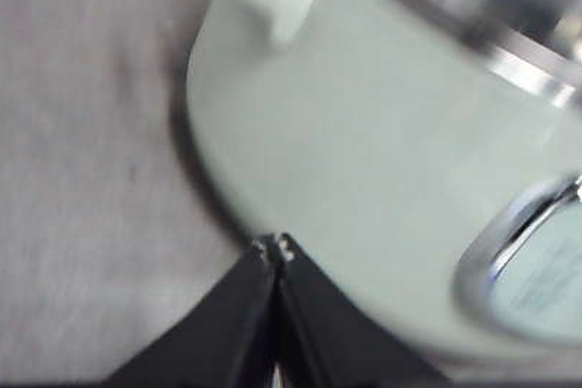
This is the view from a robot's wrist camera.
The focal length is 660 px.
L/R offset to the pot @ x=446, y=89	5 centimeters right
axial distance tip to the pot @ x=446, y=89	8 centimeters
